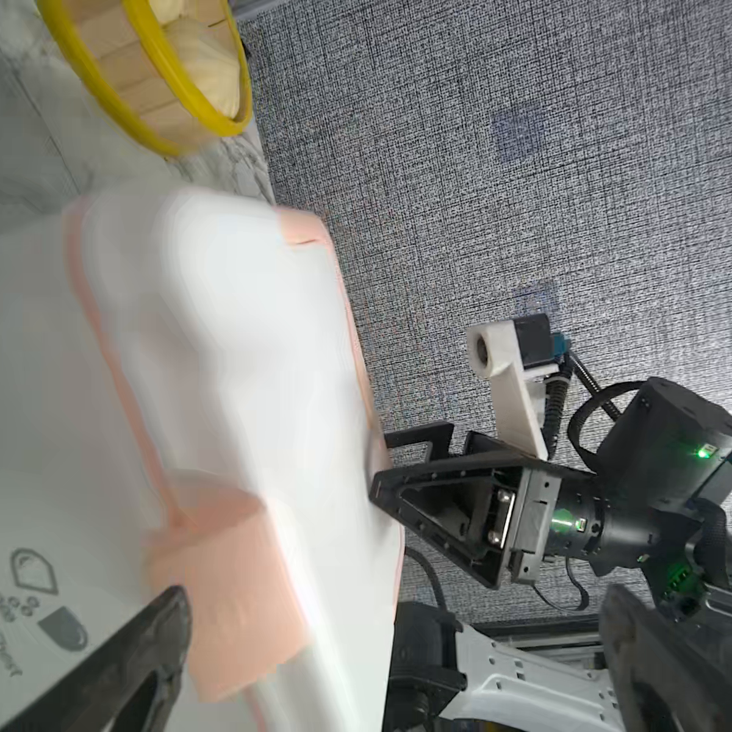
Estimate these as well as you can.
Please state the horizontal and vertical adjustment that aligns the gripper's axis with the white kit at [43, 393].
left 9.9 cm; up 3.0 cm
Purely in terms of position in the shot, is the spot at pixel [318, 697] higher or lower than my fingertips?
lower
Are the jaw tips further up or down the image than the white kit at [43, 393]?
down
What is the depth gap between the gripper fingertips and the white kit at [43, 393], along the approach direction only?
4.0 cm
